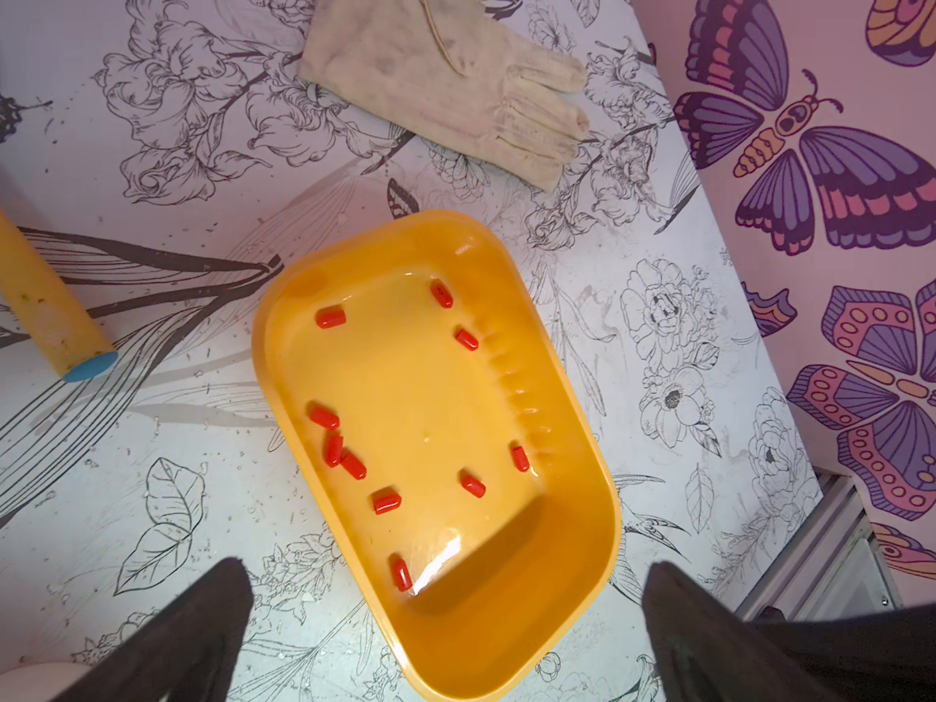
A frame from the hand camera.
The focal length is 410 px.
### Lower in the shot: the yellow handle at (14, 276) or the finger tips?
The finger tips

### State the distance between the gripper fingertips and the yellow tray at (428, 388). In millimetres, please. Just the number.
201

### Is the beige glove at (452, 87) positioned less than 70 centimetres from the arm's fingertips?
Yes

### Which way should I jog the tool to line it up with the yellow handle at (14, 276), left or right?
left

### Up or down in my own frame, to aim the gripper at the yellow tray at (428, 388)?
down

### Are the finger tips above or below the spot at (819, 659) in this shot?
Above

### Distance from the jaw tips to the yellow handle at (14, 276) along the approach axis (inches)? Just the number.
5.0

